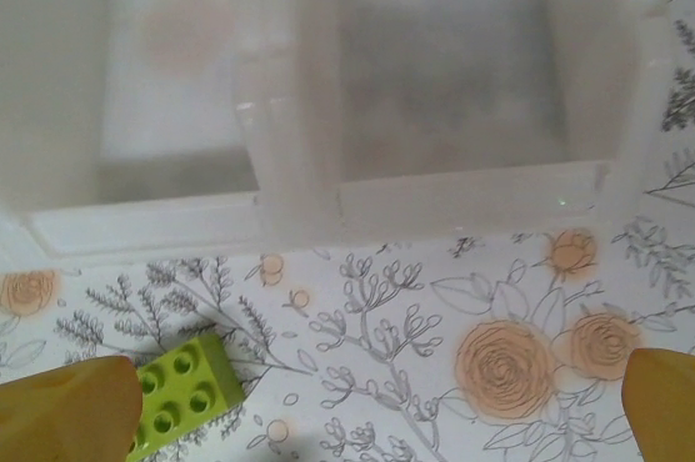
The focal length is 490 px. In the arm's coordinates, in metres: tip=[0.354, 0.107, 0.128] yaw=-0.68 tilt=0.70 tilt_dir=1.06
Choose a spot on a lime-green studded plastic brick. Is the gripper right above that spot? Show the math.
Lime-green studded plastic brick: pixel (190, 385)
Spot straight below the gripper: (418, 345)
Offset right in the image ~ -0.088 m
Offset up in the image ~ -0.013 m
Image right, in the arm's axes = (cos(yaw), sin(yaw)) = (cos(-0.68), sin(-0.68)) = (0.778, -0.629)
Image up, in the arm's axes = (-sin(yaw), cos(yaw)) = (0.629, 0.778)
Move = offset right * image right + offset up * image up = -0.088 * (0.778, -0.629) + (-0.013) * (0.629, 0.778) = (-0.077, 0.045) m
New position = tip + move = (0.354, 0.107) + (-0.077, 0.045) = (0.277, 0.152) m
Distance to move = sqrt((-0.077)**2 + 0.045**2) = 0.089 m
Lined up (within 0.02 m)? 0.089 >= 0.02, so no
